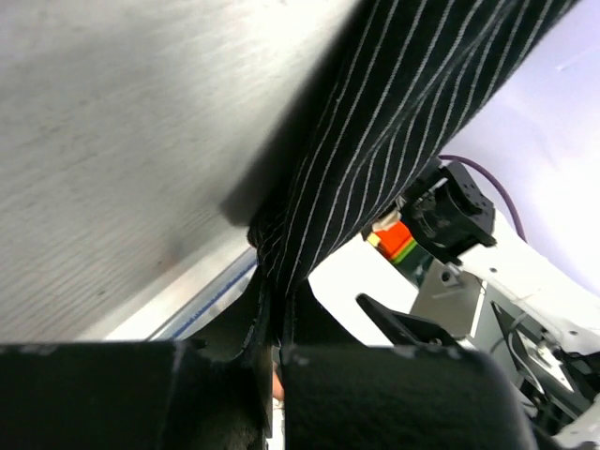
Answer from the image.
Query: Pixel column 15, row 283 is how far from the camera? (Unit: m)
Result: 0.057 m.
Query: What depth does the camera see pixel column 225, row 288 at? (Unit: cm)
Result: 32.5 cm.
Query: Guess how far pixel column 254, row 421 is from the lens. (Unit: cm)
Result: 6.5 cm.
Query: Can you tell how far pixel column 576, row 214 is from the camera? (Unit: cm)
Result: 64.6 cm.
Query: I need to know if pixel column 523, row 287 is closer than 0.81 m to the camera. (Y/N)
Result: Y.
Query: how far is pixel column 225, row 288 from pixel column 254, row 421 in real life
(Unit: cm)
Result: 26.7 cm.
